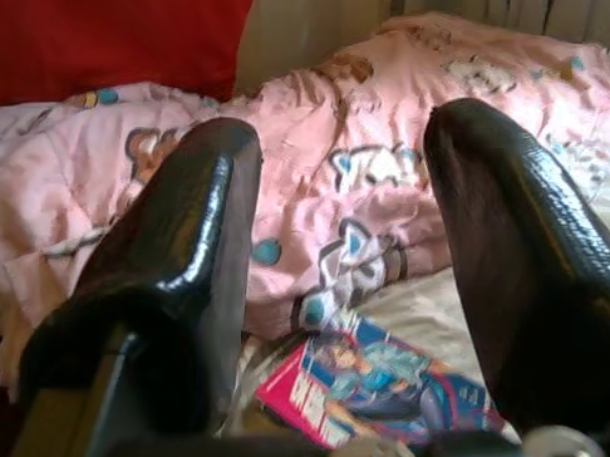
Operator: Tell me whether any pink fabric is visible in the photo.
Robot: Yes, there is pink fabric in view.
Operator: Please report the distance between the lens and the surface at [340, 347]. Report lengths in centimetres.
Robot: Roughly 56 centimeters.
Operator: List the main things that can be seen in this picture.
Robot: In view are two dark gripper fingers, a pink patterned blanket, a colourful illustrated book or magazine, a pale sheet and a red cloth-like surface.
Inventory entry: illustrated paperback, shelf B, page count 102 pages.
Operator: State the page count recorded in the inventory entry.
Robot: The recorded page count is 102 pages.
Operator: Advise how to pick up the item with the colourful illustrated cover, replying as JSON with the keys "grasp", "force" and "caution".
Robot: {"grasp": "pinch it by an exposed edge or corner", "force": "light", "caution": "avoid creasing the cover or catching the bedding"}
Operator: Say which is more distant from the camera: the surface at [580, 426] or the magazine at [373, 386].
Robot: The magazine at [373, 386].
